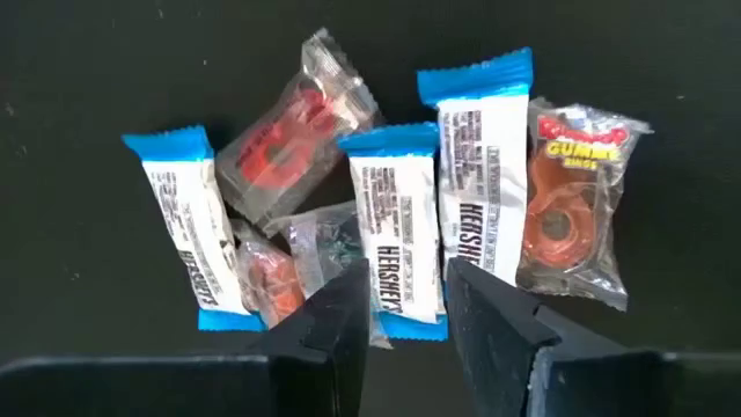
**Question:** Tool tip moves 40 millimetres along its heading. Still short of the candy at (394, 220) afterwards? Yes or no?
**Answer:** No.

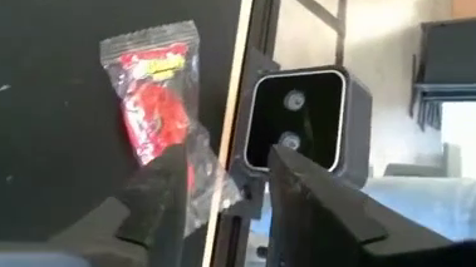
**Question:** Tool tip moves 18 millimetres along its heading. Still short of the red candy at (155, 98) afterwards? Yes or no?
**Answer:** Yes.

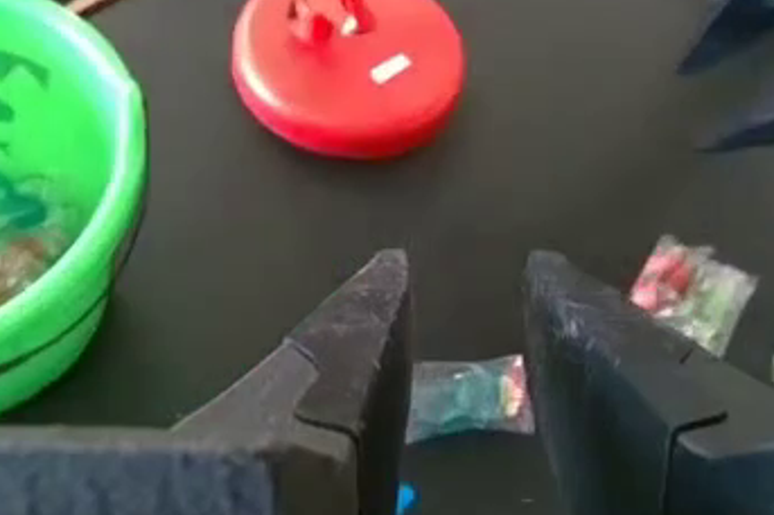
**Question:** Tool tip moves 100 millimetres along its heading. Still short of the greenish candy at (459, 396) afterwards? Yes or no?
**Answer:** Yes.

